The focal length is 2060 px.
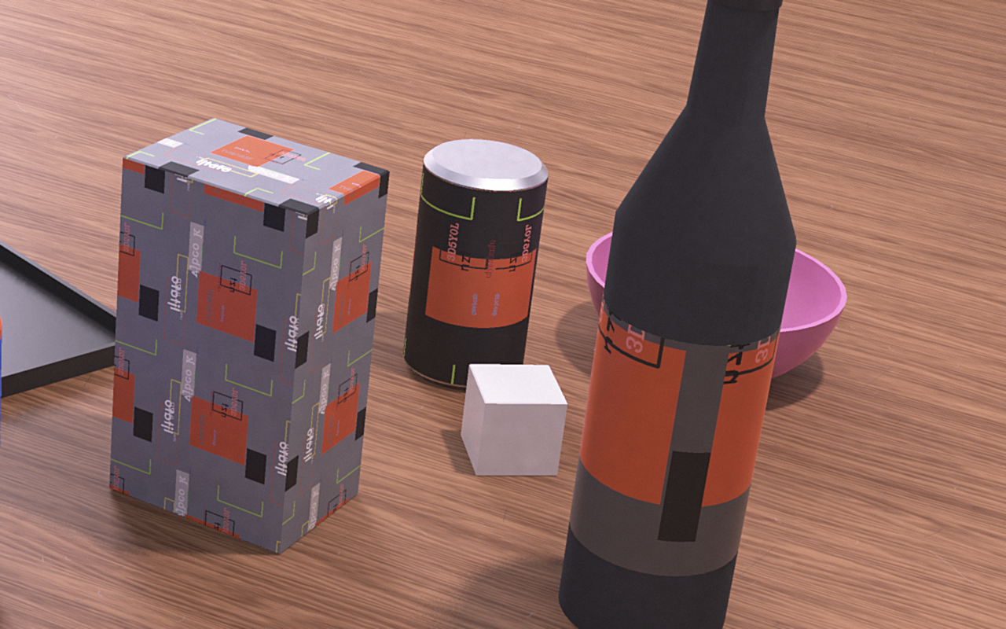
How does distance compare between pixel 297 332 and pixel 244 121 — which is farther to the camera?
pixel 244 121

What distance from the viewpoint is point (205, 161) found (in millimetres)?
904

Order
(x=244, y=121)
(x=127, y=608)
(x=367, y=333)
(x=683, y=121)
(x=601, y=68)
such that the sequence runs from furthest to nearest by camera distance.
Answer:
(x=601, y=68)
(x=244, y=121)
(x=367, y=333)
(x=127, y=608)
(x=683, y=121)

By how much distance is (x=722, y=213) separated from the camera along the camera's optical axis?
81.8 cm

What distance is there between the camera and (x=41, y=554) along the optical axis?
0.91m

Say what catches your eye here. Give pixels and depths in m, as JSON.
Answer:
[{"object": "can", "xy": [473, 259], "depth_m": 1.067}, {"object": "block", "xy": [513, 420], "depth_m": 1.011}]

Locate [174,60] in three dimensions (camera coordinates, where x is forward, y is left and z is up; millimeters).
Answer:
(1544, 246, 191)

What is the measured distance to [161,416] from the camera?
3.079ft

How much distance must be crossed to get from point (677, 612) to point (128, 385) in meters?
0.27

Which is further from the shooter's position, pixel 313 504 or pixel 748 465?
pixel 313 504

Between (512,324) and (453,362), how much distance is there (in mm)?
37

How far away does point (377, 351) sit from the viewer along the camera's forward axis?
1.14 meters

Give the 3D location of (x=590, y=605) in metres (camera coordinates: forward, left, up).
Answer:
(0.898, -0.038, -0.127)

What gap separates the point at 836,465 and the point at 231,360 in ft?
1.13

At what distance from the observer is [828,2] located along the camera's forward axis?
190.8 cm

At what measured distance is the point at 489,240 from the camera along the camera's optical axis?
106.3 centimetres

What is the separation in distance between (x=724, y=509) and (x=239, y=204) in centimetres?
24.4

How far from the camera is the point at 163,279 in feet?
2.99
